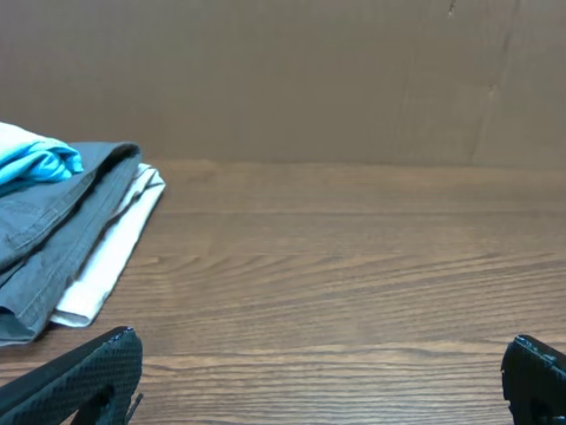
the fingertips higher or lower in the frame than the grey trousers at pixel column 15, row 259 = lower
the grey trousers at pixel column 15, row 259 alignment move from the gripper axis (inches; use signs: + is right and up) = [-9, -3]
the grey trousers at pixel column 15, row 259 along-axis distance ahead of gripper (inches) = 6
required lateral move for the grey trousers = left
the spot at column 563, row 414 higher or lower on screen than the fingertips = lower
